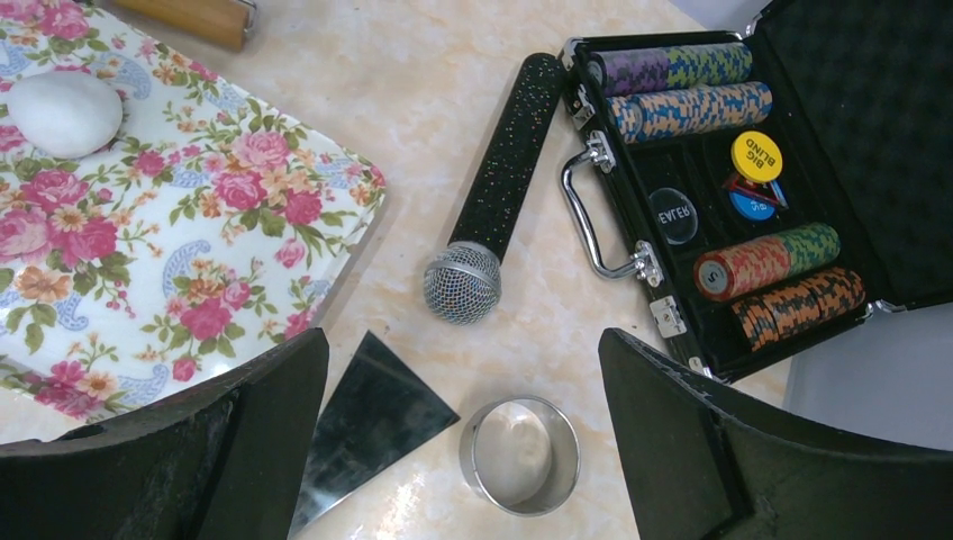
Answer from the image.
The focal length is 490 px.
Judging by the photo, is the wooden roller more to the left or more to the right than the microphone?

left

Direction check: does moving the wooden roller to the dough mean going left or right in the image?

left

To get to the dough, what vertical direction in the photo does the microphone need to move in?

up

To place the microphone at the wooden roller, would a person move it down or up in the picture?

up

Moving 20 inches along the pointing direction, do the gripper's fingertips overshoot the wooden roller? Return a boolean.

true

